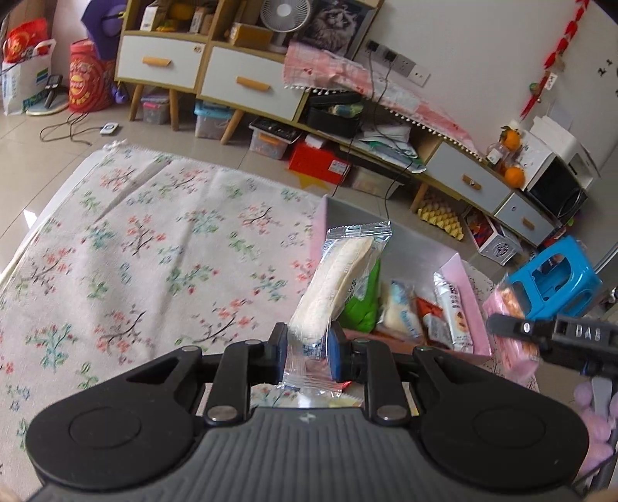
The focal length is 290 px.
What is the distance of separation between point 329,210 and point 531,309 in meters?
1.26

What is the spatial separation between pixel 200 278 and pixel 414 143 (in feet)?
3.83

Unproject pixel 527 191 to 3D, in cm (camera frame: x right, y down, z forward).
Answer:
(102.6, -33.0, 101.1)

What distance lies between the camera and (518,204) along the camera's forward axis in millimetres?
1100

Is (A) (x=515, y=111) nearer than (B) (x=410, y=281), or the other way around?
(B) (x=410, y=281)

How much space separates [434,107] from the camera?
956 millimetres

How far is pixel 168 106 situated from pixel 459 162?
1197 millimetres

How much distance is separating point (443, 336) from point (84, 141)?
1.24 meters

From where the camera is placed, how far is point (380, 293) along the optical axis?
0.32 m

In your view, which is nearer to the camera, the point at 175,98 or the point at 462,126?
the point at 175,98

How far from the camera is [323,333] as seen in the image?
0.468ft

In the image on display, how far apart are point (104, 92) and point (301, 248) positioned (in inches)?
49.35

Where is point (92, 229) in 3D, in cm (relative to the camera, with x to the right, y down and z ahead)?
(-23.4, -3.6, 25.0)

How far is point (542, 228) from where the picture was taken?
117.4 centimetres

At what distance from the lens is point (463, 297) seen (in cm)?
39.2

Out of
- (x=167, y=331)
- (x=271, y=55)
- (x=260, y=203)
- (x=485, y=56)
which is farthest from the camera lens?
(x=485, y=56)

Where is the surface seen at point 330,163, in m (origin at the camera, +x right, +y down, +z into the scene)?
(0.093, -0.384, 1.065)

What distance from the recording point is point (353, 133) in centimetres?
97.4

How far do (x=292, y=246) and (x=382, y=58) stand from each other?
1062 millimetres

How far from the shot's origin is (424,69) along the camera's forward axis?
970 mm

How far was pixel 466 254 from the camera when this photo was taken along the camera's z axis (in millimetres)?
1235

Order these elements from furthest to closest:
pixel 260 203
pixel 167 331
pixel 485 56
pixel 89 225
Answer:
pixel 485 56, pixel 260 203, pixel 89 225, pixel 167 331
